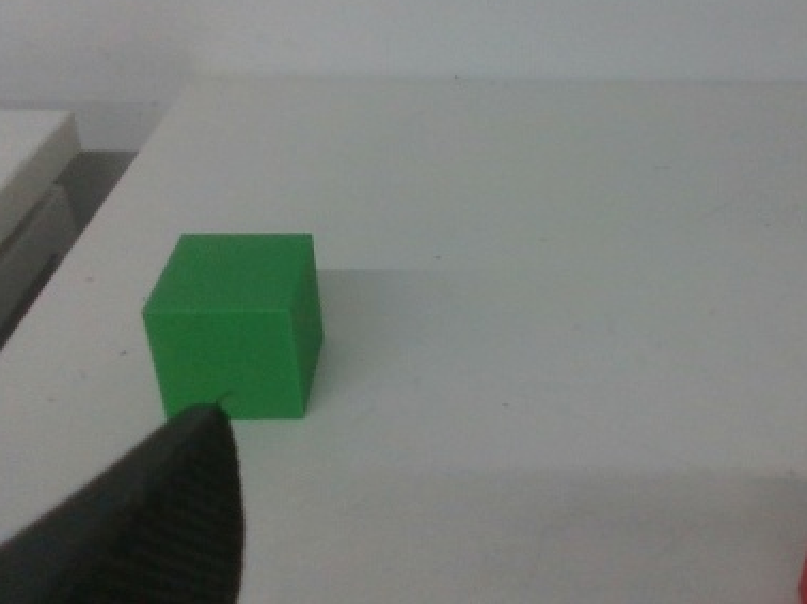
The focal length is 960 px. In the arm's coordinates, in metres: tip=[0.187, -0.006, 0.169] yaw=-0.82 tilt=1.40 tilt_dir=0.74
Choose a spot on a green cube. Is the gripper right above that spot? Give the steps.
Green cube: pixel (235, 325)
Spot straight below the gripper: below the picture
Offset right in the picture ≈ -0.094 m
Offset up in the picture ≈ 0.186 m
Picture right, in the arm's axes = (cos(yaw), sin(yaw)) = (cos(-0.82), sin(-0.82)) = (0.682, -0.731)
Picture up, in the arm's axes = (-sin(yaw), cos(yaw)) = (0.731, 0.682)
Move = offset right * picture right + offset up * picture up = -0.094 * (0.682, -0.731) + 0.186 * (0.731, 0.682) = (0.072, 0.196) m
Target = tip + move = (0.187, -0.006) + (0.072, 0.196) = (0.259, 0.190) m
Length of the move = sqrt(0.072^2 + 0.196^2) = 0.209 m
Lined up (within 0.02 m)? 0.209 >= 0.02, so no
